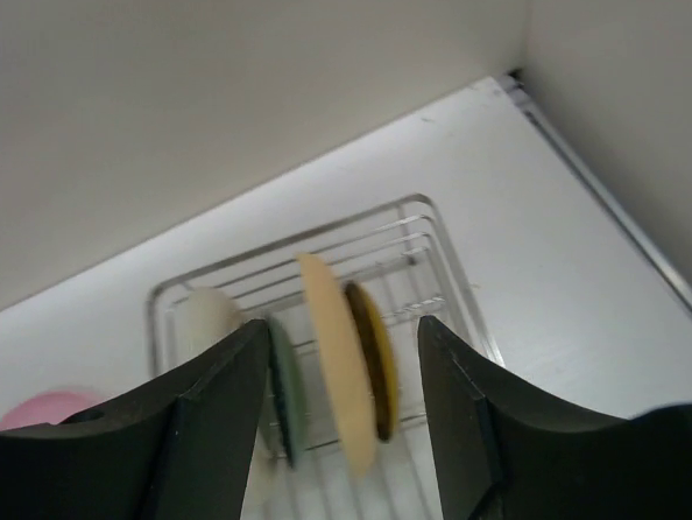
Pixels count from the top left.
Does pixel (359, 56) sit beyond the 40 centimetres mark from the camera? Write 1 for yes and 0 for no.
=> 1
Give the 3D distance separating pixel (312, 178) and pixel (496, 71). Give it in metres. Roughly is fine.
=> Around 0.29 metres, point to point.
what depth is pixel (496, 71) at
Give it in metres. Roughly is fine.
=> It's roughly 0.63 metres from the lens.
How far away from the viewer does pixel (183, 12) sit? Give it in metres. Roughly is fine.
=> That's 0.42 metres.
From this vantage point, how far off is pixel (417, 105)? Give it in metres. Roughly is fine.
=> I'd say 0.62 metres.
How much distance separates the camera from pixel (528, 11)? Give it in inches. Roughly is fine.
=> Around 22 inches.
